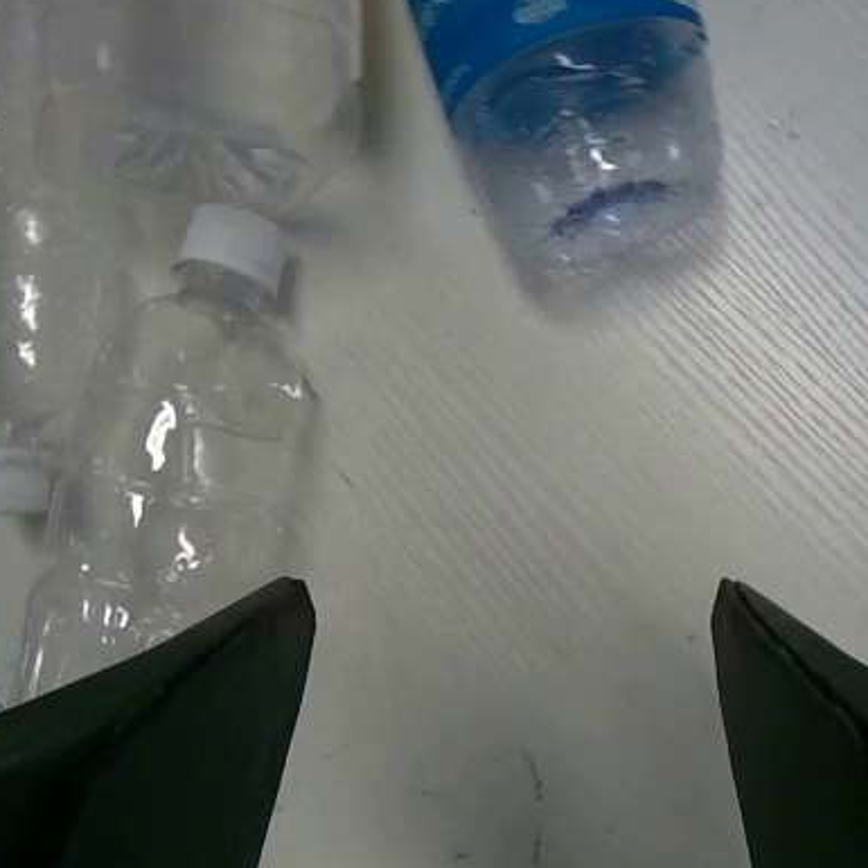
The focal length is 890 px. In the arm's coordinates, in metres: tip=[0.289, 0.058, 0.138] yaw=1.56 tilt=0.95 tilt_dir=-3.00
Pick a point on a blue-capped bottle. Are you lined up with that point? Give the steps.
Blue-capped bottle: pixel (564, 52)
Spot straight below the gripper: (610, 576)
Error right in the picture ≈ -0.005 m
Error up in the picture ≈ 0.137 m
Picture right, in the arm's axes = (cos(yaw), sin(yaw)) = (cos(1.56), sin(1.56)) = (0.011, 1.000)
Picture up, in the arm's axes = (-sin(yaw), cos(yaw)) = (-1.000, 0.011)
Move = error right × picture right + error up × picture up = -0.005 × (0.011, 1.000) + 0.137 × (-1.000, 0.011) = (-0.137, -0.003) m
Target = tip + move = (0.289, 0.058) + (-0.137, -0.003) = (0.152, 0.055) m
Length of the move = √((-0.137)² + (-0.003)²) = 0.137 m
Lined up (within 0.02 m)? 0.137 ≥ 0.02, so no
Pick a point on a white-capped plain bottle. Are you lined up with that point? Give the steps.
White-capped plain bottle: pixel (179, 490)
Spot straight below the gripper: (610, 576)
Error right in the picture ≈ -0.136 m
Error up in the picture ≈ 0.027 m
Picture right, in the arm's axes = (cos(yaw), sin(yaw)) = (cos(1.56), sin(1.56)) = (0.011, 1.000)
Picture up, in the arm's axes = (-sin(yaw), cos(yaw)) = (-1.000, 0.011)
Move = error right × picture right + error up × picture up = -0.136 × (0.011, 1.000) + 0.027 × (-1.000, 0.011) = (-0.028, -0.136) m
Target = tip + move = (0.289, 0.058) + (-0.028, -0.136) = (0.261, -0.078) m
Length of the move = √((-0.028)² + (-0.136)²) = 0.139 m
Lined up (within 0.02 m)? 0.139 ≥ 0.02, so no
